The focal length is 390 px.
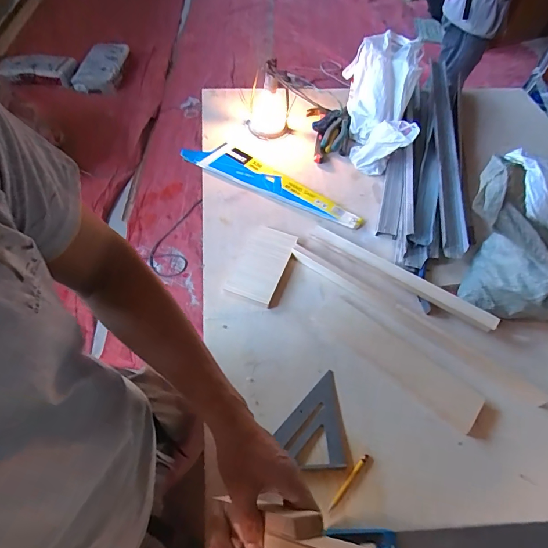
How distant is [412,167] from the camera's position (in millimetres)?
1089

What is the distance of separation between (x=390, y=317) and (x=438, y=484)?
316mm

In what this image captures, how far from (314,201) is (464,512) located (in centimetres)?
73.5

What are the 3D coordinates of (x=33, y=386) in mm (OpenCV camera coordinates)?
(-180, 84, 289)

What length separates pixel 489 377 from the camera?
76.9 centimetres

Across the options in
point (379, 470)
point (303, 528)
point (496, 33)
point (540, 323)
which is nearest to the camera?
point (303, 528)

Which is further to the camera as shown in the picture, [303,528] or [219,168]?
[219,168]

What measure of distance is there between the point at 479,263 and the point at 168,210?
154.3cm

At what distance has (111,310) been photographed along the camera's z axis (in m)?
0.466

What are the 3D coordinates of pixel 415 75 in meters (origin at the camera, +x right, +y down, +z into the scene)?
(0.398, -0.560, 1.091)

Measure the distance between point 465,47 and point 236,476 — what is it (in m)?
1.980

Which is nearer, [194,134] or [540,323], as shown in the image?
[540,323]

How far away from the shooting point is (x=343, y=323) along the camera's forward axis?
2.719 ft

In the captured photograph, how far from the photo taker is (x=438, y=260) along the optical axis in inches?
36.90

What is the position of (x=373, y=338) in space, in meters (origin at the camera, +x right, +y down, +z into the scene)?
(0.207, 0.133, 0.804)

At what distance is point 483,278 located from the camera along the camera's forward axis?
851 millimetres

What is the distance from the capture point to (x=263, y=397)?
2.425ft

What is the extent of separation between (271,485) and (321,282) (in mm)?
530

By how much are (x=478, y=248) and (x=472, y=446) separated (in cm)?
43.6

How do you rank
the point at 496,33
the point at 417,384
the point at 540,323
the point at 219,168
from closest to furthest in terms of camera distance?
1. the point at 417,384
2. the point at 540,323
3. the point at 219,168
4. the point at 496,33

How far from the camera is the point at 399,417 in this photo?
2.356 ft

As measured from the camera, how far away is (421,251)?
0.926 m

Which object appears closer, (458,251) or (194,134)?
(458,251)
